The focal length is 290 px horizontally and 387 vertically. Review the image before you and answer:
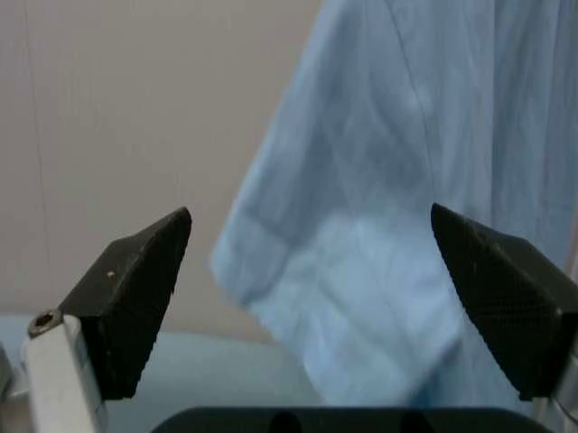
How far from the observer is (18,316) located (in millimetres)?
612

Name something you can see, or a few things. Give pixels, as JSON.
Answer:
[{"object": "shirt", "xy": [388, 181]}]

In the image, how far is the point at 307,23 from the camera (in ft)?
1.64

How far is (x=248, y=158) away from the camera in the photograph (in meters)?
0.55
